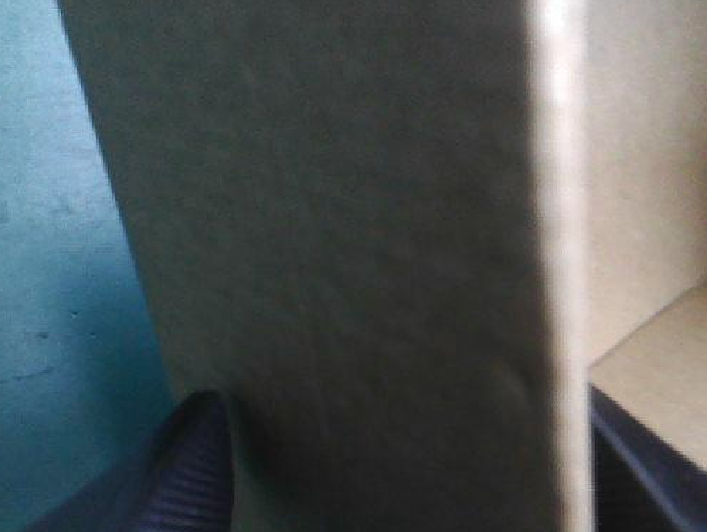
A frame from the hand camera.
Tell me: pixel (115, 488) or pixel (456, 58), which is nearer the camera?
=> pixel (456, 58)
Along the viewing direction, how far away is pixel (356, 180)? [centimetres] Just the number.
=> 8.0
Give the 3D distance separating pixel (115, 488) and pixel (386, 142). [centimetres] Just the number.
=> 5.3
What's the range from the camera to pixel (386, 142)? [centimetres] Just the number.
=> 7.4
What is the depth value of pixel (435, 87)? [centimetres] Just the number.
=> 6.7
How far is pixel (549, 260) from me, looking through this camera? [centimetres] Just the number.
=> 6.4
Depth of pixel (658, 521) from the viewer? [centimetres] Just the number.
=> 7.8
